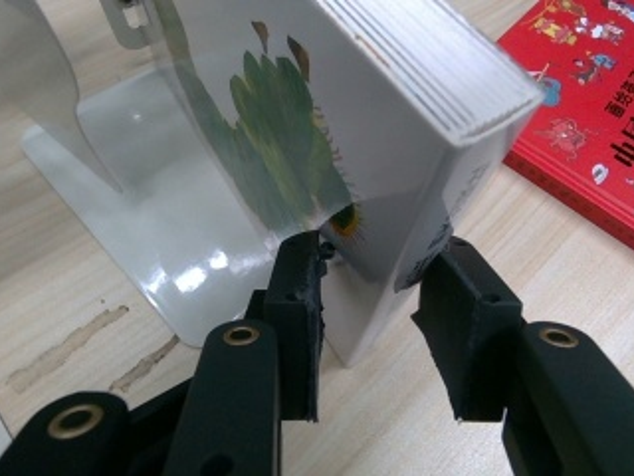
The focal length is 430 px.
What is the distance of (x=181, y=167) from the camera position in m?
0.197

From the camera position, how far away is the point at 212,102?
15.9 centimetres

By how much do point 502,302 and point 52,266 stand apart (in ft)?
0.561

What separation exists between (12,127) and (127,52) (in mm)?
67

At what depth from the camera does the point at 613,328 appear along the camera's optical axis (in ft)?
0.566

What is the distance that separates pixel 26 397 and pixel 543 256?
210mm

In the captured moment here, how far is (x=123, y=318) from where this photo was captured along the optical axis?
0.545 feet

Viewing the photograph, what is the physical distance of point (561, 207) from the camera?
0.199m

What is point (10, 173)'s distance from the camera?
19.4cm

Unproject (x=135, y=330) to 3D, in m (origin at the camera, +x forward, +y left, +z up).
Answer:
(0.164, 0.068, -0.035)

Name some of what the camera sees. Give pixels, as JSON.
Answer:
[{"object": "white book", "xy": [391, 127]}]

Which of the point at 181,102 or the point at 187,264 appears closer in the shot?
the point at 187,264

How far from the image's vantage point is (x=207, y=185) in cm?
19.4

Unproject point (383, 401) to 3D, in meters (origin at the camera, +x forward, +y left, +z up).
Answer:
(0.156, -0.024, -0.060)

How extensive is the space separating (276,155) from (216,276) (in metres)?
0.071

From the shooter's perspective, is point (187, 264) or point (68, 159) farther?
point (68, 159)

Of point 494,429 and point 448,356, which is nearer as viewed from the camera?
point 448,356

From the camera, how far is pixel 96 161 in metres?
0.160
